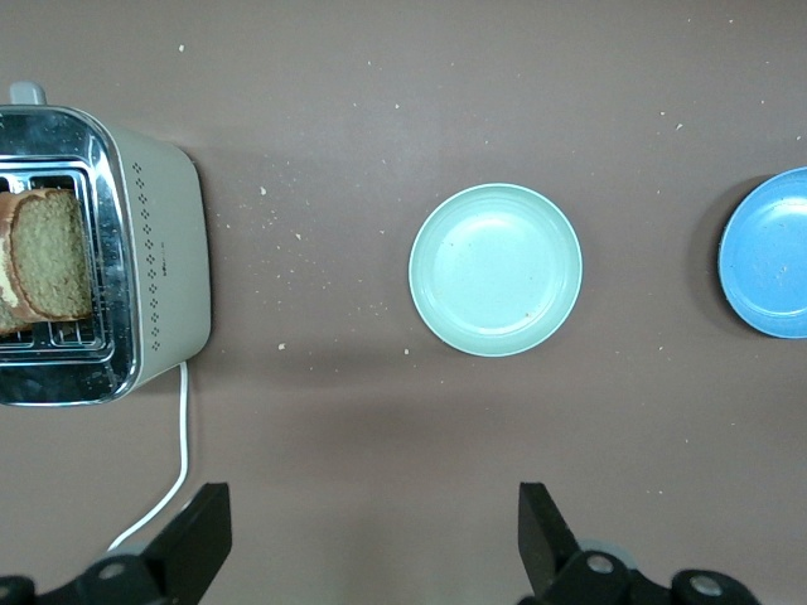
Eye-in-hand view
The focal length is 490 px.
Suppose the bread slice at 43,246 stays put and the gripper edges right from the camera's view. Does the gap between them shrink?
No.
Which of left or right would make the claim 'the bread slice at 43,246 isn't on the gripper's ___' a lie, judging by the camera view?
Left.
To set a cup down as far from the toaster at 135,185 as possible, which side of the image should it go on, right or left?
Right.
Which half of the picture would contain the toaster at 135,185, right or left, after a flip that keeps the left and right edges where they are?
Left.
